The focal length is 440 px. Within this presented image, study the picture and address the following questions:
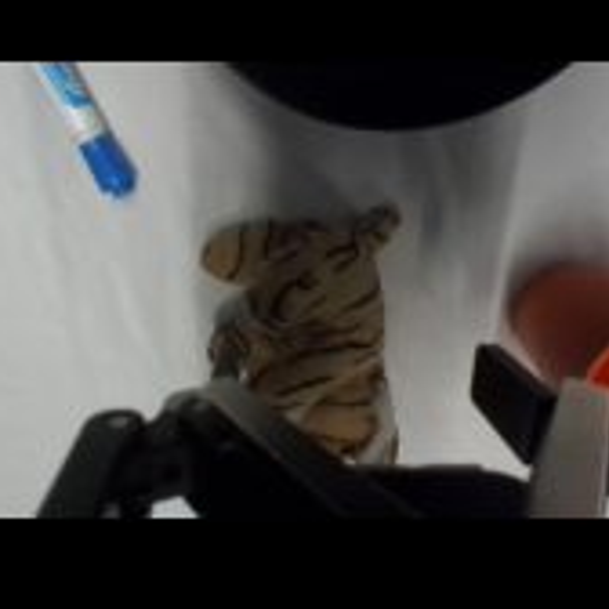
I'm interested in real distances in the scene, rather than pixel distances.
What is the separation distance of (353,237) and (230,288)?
0.08 metres

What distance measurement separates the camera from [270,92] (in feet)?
0.50

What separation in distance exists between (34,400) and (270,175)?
0.20 meters

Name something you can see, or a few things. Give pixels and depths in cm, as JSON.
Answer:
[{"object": "tiger", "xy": [306, 328], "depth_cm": 20.6}, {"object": "orange cup", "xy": [596, 328], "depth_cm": 18.1}]

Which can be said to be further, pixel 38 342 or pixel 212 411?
pixel 38 342

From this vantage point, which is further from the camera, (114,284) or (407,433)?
(407,433)

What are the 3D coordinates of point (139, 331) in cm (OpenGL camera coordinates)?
(-9.7, -1.6, -25.2)

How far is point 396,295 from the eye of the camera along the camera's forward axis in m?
0.25

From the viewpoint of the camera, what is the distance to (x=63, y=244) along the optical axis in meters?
0.23

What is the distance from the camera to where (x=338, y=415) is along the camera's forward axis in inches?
7.98

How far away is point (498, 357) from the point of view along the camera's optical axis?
0.14m

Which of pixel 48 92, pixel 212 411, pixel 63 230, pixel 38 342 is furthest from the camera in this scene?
pixel 38 342

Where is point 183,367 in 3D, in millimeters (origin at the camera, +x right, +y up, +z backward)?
(-74, -38, -261)

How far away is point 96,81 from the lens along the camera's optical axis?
202 mm

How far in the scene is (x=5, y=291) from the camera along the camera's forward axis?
0.24m

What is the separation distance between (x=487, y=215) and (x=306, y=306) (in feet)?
0.36

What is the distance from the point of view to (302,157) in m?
0.22

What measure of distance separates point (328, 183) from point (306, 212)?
1.8cm
